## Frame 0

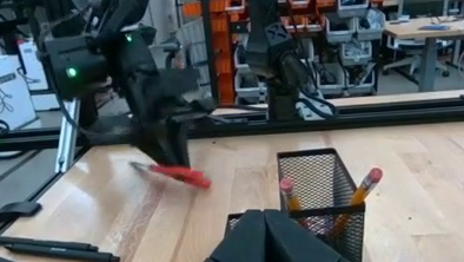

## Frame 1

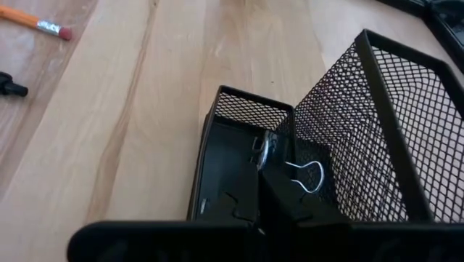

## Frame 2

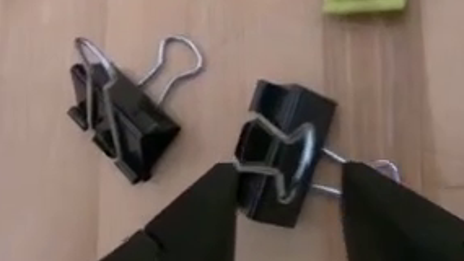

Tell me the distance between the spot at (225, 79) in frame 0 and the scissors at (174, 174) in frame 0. I get 2.17 meters.
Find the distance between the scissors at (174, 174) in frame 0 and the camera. Roughly 0.50 meters.
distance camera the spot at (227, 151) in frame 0 Roughly 0.61 meters.
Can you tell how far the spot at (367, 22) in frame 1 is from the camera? Estimated at 0.36 meters.
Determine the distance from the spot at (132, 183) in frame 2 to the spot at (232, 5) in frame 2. Roughly 0.06 meters.
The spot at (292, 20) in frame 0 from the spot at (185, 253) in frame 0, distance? 1.77 meters
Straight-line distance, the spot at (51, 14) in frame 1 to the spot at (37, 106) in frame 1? About 0.08 meters apart.
